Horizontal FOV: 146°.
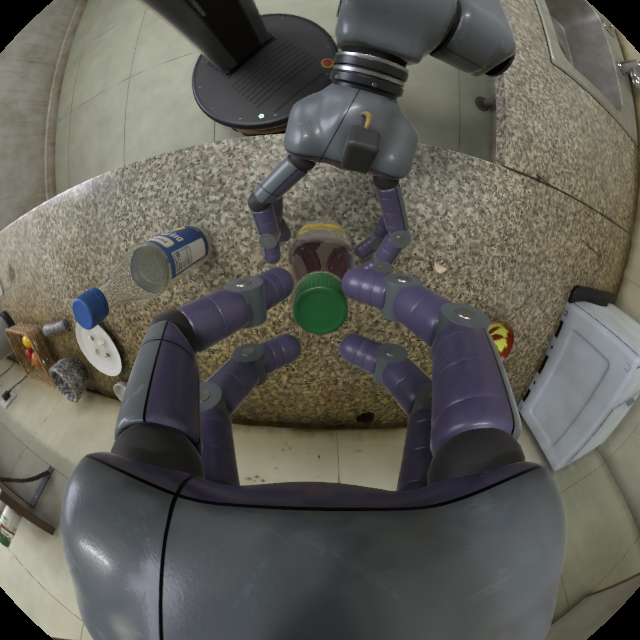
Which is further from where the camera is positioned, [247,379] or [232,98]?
[232,98]

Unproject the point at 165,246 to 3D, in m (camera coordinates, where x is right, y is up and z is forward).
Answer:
(-0.174, 0.083, 0.237)

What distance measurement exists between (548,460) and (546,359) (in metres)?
0.27

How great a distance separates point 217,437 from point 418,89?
1439mm

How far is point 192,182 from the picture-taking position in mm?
302

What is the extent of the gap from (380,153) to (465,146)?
4.133 feet

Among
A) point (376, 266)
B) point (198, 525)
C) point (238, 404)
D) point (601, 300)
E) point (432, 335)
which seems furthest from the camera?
point (601, 300)

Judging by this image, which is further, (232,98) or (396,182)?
(232,98)

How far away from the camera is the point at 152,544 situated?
0.70 inches

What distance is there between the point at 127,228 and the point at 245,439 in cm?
49.9

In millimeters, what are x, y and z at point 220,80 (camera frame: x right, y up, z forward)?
(-382, 918, 593)

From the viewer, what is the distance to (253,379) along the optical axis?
0.431 ft

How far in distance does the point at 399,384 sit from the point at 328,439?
1.541ft

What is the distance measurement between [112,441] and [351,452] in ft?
1.96

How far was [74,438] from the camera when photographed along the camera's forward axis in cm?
39.1

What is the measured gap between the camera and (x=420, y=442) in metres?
0.09

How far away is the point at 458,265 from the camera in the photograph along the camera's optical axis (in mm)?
361

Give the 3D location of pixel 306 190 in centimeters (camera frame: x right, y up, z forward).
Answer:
(-1.9, 17.8, 31.4)

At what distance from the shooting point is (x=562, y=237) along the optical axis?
31.5 cm

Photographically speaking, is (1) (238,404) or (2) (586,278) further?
(2) (586,278)

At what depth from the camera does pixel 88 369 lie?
50.3 cm

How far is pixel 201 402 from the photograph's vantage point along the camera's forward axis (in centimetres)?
10.4

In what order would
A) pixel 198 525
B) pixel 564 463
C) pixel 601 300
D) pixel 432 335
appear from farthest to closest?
pixel 601 300, pixel 564 463, pixel 432 335, pixel 198 525
